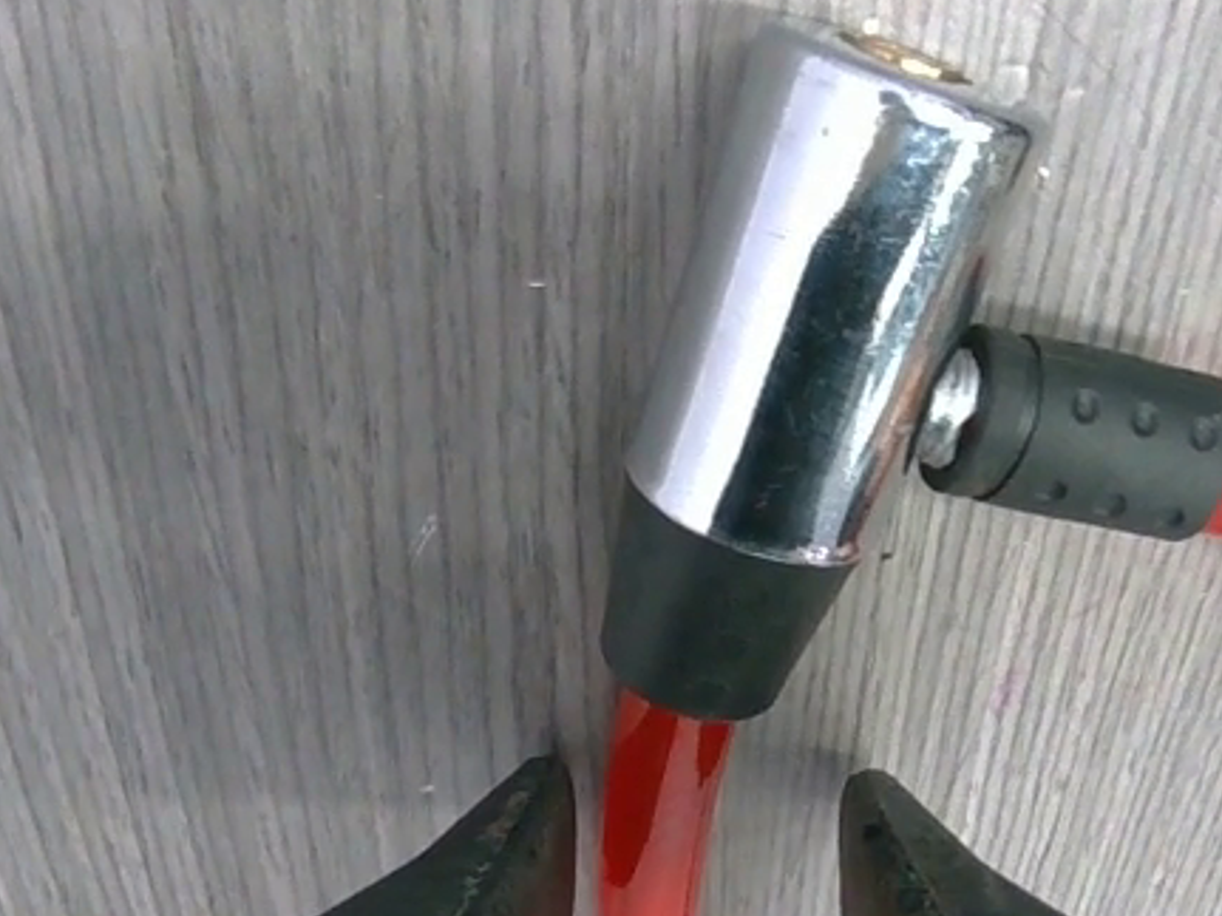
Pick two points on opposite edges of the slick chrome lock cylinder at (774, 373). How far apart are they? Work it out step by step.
Physical size ~ 2.3 cm
Edges: (664, 340), (916, 417)
Apparent size = sqrt((916 - 664)**2 + (417 - 340)**2) = 264 px
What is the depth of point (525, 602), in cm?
13.6
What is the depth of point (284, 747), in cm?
14.4
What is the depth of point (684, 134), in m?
0.110
